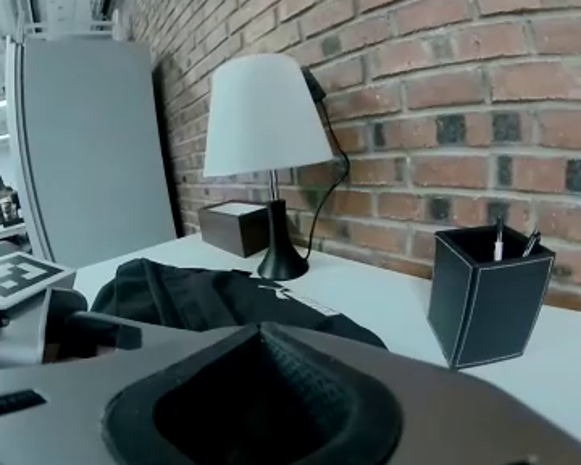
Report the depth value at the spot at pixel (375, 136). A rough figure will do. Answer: 381 millimetres
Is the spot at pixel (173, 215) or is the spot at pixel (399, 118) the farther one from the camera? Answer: the spot at pixel (173, 215)
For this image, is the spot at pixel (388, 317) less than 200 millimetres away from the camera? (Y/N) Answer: N
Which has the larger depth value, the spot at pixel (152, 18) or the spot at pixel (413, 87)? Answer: the spot at pixel (152, 18)
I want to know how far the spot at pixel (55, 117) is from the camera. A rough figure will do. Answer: 543 millimetres
